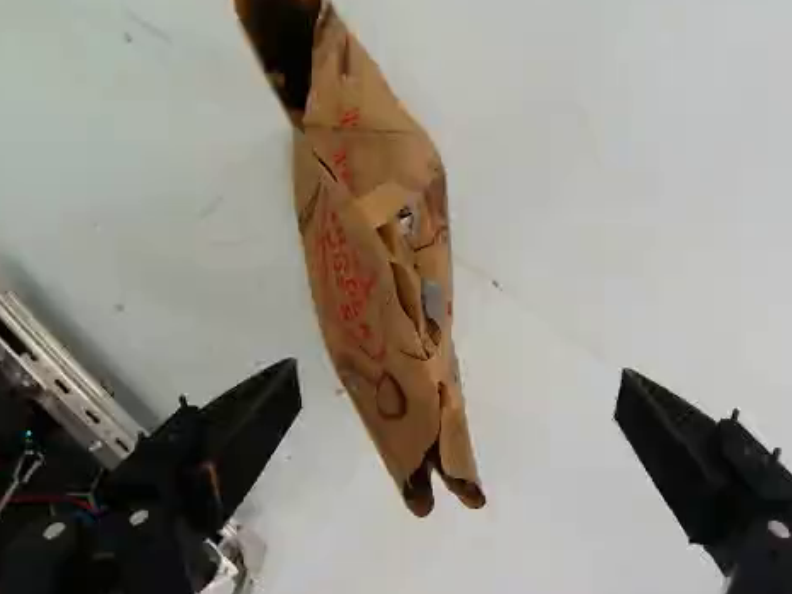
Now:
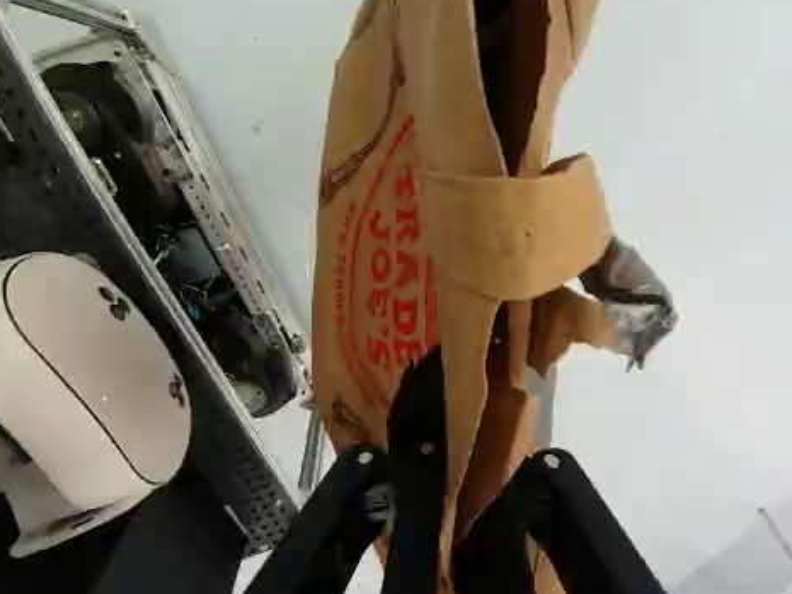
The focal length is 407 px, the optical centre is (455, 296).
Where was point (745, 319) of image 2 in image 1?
[733, 362]
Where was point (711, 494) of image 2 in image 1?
hidden
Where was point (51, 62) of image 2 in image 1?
out of view
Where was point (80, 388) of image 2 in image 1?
out of view
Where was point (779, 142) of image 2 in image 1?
[708, 170]
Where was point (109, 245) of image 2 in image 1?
out of view
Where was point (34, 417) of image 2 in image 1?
out of view
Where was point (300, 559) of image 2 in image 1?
on the gripper
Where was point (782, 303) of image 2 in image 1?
[774, 336]
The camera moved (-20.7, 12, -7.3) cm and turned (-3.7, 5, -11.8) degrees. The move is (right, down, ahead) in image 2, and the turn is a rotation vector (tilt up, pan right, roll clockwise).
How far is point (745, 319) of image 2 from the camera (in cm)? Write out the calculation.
Match in image 1: (733, 362)
Lens distortion: small
Corrected for the turn = (733, 362) rotated by (3.7, -5, 11.8) degrees = (666, 381)
Shift in x = 666 - 745 = -79 px
Pixels from centre = 666 - 455 = 211 px
Depth = (focal length · move right - pixels from centre · move ahead) / shift = (407 · (-20.7) - 211 · (-7.3)) / (-79) = (-8424.9 - (-1540.3)) / (-79) = -6884.6 / (-79) = 87.1 cm
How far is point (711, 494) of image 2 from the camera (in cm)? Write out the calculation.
Match in image 1: hidden, so can't triangulate
Depth ≈ 108.0 cm
